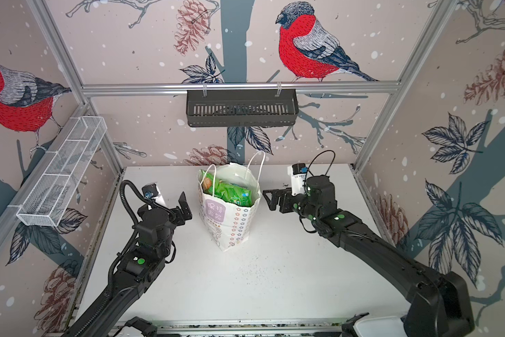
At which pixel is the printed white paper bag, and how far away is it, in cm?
(228, 204), 77.8 cm
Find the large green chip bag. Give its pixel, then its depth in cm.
(211, 185), 84.5 cm
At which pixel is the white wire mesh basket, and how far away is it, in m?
(46, 203), 0.709 m
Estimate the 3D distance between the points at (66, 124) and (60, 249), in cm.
42.9
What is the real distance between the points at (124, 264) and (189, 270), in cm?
39.6
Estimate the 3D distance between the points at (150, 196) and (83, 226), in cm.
53.8
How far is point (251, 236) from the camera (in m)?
0.981
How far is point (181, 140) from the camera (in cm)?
115.0
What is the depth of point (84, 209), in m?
0.995
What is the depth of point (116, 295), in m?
0.486
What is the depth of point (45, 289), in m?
0.778
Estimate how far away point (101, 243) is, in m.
0.976
